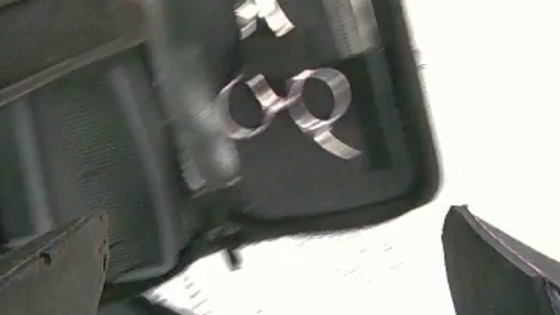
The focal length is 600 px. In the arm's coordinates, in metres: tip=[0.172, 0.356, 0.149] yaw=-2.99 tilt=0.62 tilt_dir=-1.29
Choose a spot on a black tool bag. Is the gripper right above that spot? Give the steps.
Black tool bag: at (235, 111)
Spot straight below the gripper: (303, 123)
Offset right in the picture ≈ -0.031 m
Offset up in the picture ≈ 0.005 m
Picture right, in the arm's axes = (cos(yaw), sin(yaw)) = (cos(-2.99), sin(-2.99)) = (-0.989, -0.151)
Picture up, in the arm's axes = (-sin(yaw), cos(yaw)) = (0.151, -0.989)
Move = offset right · picture right + offset up · picture up = -0.031 · (-0.989, -0.151) + 0.005 · (0.151, -0.989) = (0.031, 0.000) m
Goal = tip + move = (0.172, 0.356) + (0.031, 0.000) = (0.203, 0.356) m
Distance to move = √(0.031² + 0.000²) = 0.031 m
Lined up (within 0.02 m)? 0.031 ≥ 0.02, so no
